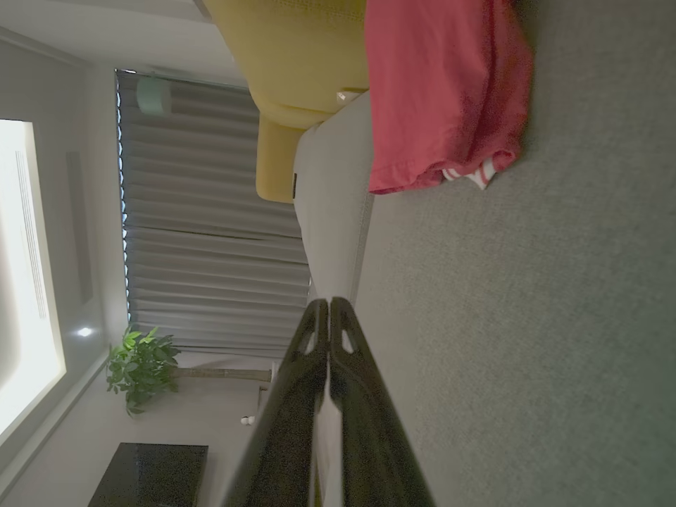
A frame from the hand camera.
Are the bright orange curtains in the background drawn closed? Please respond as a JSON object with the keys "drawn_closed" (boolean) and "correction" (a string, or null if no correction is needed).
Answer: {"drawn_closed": true, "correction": "The curtains are grey, not bright orange."}
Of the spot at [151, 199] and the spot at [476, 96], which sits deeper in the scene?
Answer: spot at [151, 199]
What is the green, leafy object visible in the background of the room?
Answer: It is a houseplant.
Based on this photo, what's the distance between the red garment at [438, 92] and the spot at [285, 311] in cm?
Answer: 419
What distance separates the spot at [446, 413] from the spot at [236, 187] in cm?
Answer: 383
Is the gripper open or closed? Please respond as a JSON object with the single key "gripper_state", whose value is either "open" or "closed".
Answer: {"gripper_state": "closed"}
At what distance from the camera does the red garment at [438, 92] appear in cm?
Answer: 20
